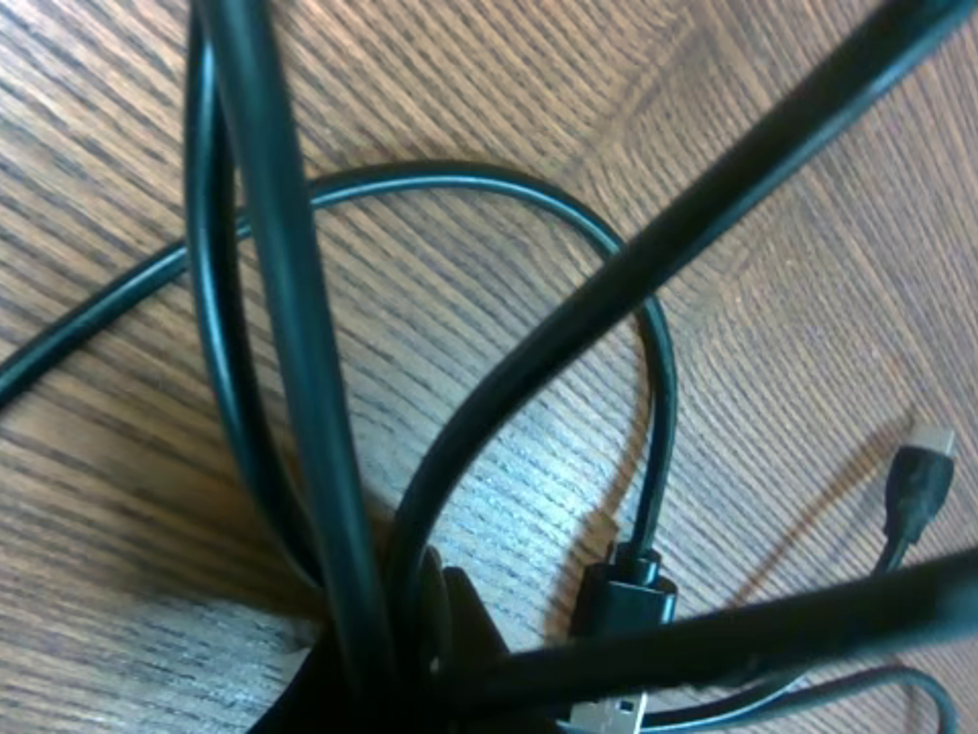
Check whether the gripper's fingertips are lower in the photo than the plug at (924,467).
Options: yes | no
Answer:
yes
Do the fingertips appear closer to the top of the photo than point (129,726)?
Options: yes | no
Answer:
yes
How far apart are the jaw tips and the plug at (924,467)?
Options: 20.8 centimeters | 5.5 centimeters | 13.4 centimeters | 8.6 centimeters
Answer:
13.4 centimeters
